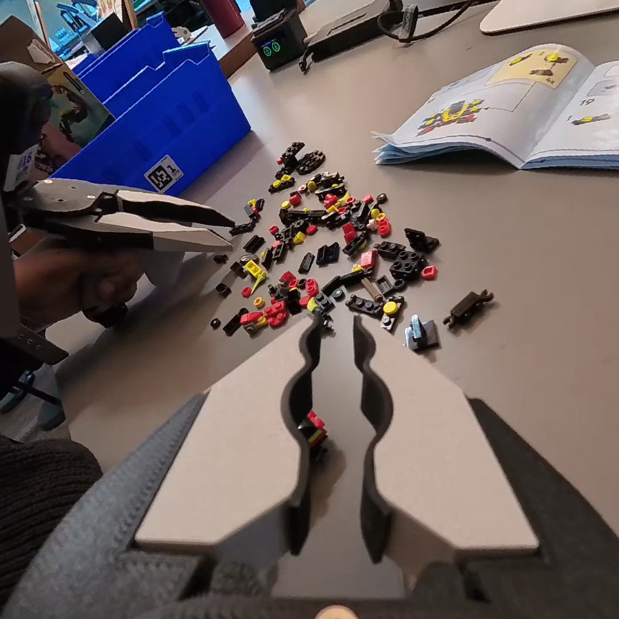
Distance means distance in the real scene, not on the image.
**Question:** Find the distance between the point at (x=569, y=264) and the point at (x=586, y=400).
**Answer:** 3.0 in

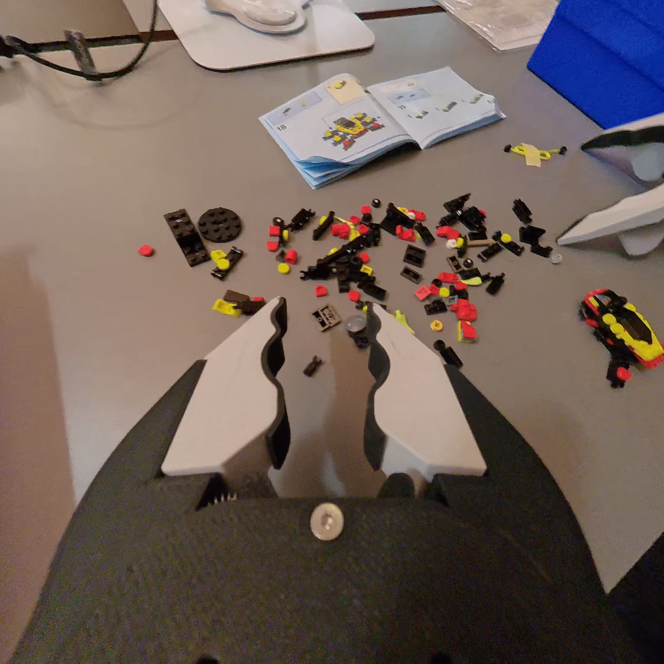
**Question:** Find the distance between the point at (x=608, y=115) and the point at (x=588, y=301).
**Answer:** 11.4 in

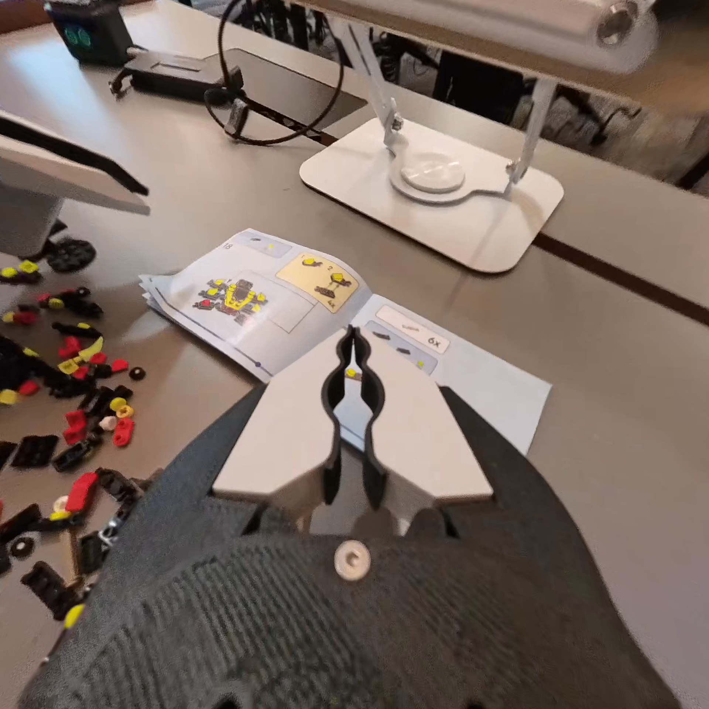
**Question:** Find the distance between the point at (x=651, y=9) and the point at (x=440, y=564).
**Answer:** 7.7 in

